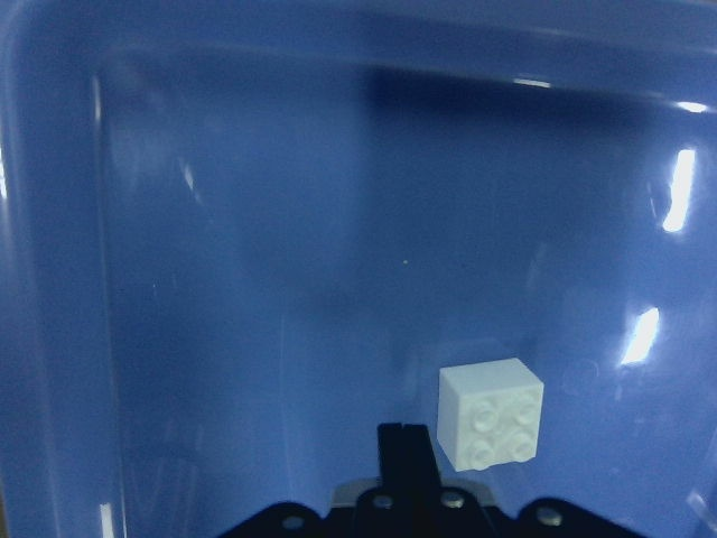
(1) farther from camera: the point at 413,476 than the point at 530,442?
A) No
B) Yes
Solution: A
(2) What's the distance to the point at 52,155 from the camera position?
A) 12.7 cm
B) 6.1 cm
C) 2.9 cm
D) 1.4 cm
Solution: A
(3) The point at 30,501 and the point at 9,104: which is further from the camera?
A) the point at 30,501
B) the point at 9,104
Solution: A
